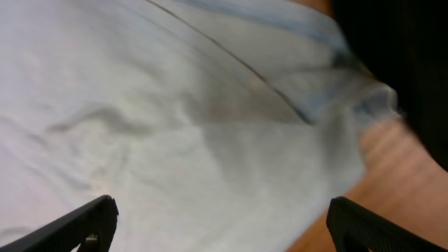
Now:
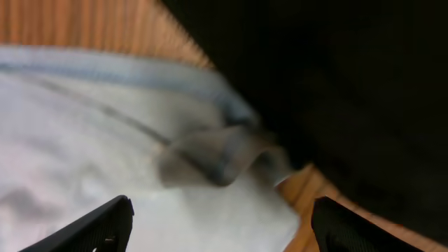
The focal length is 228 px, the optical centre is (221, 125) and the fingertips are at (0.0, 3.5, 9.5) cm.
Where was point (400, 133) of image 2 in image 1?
out of view
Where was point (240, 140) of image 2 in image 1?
[348, 82]
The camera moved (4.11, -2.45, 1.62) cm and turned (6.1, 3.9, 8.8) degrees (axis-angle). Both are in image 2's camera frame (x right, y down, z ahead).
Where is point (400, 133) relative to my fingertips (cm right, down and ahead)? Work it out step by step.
Same point in image 1: out of view, so can't triangulate
Depth ~ 9.9 cm
Right of the camera = (x - centre x) * depth / focal length = (400 - 221) * 9.9 / 228 = 7.8 cm
Down from the camera = (y - centre y) * depth / focal length = (133 - 125) * 9.9 / 228 = 0.3 cm
Offset = (right, down, depth) - fingertips = (7.8, 0.3, 9.9) - (0.0, 3.5, 9.5) = (7.8, -3.2, 0.4) cm
Between the fingers? no
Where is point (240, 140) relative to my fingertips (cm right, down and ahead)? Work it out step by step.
Same point in image 1: (348, 82)
Lens distortion: small
Corrected for the turn = (348, 82) rotated by (-6.1, -3.9, -8.8) degrees = (321, 91)
Parallax in x = 321 - 240 = 81 px
Pixels from centre = 321 - 221 = 100 px
Depth = (focal length * move right - pixels from centre * move ahead) / parallax = (228 * 4.11 - 100 * 1.62) / 81 = (937.08 - 162) / 81 = 775.08 / 81 = 9.6 cm
Right of the camera = (x - centre x) * depth / focal length = (240 - 221) * 9.6 / 228 = 0.8 cm
Down from the camera = (y - centre y) * depth / focal length = (140 - 125) * 9.6 / 228 = 0.6 cm
Offset = (right, down, depth) - fingertips = (0.8, 0.6, 9.6) - (0.0, 3.5, 9.5) = (0.8, -2.9, 0.1) cm
Between the fingers? no
